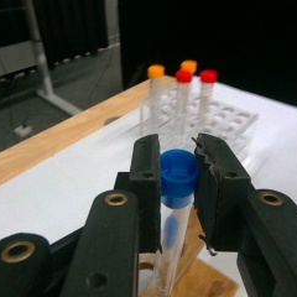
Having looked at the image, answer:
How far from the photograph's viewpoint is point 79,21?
2296 millimetres

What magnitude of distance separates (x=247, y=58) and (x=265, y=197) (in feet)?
3.396

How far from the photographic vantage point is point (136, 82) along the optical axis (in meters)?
1.605

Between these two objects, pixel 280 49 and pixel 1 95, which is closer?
pixel 280 49

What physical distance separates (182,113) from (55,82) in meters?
1.935

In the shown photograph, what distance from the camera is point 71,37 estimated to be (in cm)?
230.5

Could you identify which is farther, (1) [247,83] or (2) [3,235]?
(1) [247,83]

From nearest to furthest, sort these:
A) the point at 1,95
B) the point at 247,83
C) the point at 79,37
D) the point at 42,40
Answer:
1. the point at 247,83
2. the point at 1,95
3. the point at 42,40
4. the point at 79,37

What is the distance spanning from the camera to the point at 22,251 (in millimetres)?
59

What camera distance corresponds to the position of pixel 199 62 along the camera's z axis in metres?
1.195

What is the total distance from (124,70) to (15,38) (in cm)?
91.3

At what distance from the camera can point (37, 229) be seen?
1.011 feet

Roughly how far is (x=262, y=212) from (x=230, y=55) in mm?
1090

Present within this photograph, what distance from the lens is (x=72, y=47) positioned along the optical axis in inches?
92.75

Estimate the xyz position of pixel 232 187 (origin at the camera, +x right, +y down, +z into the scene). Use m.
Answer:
(0.023, 0.011, 0.075)

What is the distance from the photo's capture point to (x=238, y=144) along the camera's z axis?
378 mm

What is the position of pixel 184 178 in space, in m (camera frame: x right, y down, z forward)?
(0.013, 0.011, 0.094)
